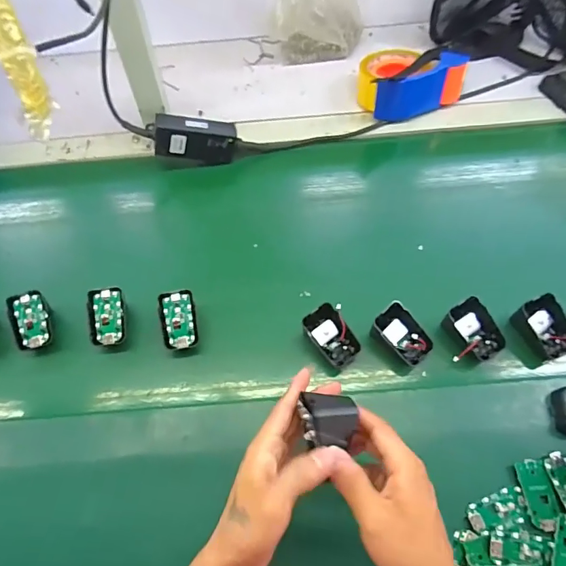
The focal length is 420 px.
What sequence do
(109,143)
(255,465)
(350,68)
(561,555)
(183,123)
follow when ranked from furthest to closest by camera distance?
(350,68) → (109,143) → (183,123) → (561,555) → (255,465)

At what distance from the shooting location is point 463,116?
2.310 ft

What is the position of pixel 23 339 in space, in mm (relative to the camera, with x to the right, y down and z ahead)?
(-310, 69, 486)

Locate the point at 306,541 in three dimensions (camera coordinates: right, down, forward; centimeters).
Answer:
(2.1, 24.9, 38.6)

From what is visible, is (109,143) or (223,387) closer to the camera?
(223,387)

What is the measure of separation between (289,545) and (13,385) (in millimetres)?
382

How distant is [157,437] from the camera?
0.440 metres

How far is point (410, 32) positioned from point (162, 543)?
0.908 meters

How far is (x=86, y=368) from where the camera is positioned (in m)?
0.536

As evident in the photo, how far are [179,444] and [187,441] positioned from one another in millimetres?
10

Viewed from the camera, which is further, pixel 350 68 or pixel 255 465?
pixel 350 68

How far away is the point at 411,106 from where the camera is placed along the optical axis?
690 mm

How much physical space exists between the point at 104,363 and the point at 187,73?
1.767 ft

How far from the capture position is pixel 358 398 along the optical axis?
452mm

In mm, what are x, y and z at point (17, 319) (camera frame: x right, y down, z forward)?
(-319, 45, 491)

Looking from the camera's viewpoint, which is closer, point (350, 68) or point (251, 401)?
point (251, 401)

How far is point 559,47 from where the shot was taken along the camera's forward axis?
78.0cm

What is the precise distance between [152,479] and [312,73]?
0.697 meters

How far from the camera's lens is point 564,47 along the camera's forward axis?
2.539 feet

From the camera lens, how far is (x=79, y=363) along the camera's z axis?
528 millimetres

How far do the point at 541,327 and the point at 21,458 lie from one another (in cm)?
60.7

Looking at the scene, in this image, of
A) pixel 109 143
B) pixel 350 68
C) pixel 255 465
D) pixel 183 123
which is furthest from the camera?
pixel 350 68

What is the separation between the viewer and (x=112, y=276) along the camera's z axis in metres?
0.670
